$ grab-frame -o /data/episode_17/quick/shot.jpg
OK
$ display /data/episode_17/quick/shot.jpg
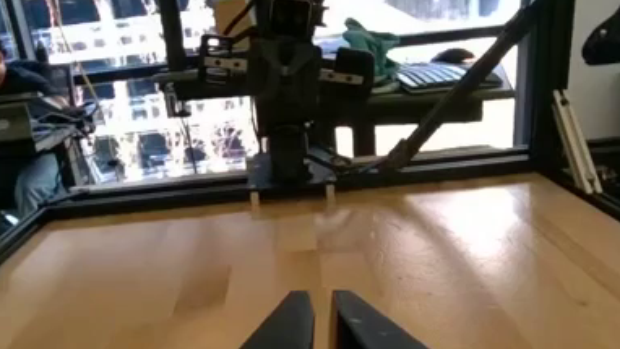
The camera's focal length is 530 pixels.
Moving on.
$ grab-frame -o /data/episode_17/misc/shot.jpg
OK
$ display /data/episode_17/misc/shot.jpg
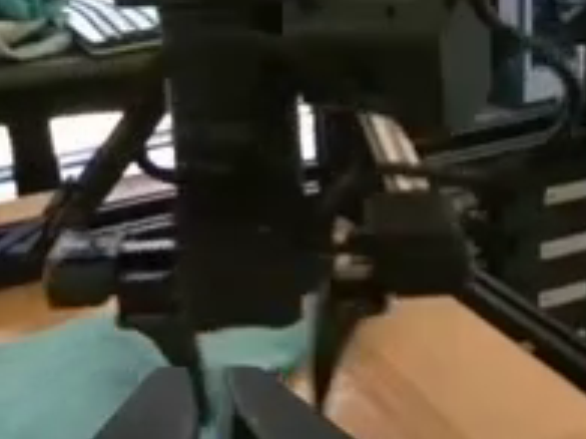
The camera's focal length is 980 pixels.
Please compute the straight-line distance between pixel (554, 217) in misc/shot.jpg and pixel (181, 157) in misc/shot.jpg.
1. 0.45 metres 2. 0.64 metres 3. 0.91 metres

1.

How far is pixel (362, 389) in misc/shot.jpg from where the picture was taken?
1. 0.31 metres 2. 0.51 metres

2.

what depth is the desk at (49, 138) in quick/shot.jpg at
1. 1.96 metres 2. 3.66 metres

1.

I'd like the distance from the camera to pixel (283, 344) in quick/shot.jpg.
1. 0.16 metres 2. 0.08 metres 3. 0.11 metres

2.

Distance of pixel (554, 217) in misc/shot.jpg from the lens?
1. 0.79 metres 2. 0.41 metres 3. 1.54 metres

1.

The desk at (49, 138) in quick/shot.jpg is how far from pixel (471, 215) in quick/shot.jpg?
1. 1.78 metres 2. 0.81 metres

1.

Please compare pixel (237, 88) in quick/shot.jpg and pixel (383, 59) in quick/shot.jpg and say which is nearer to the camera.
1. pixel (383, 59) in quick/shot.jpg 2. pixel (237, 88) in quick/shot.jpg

2.

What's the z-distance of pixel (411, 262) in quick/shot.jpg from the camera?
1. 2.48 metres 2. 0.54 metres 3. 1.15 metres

2.

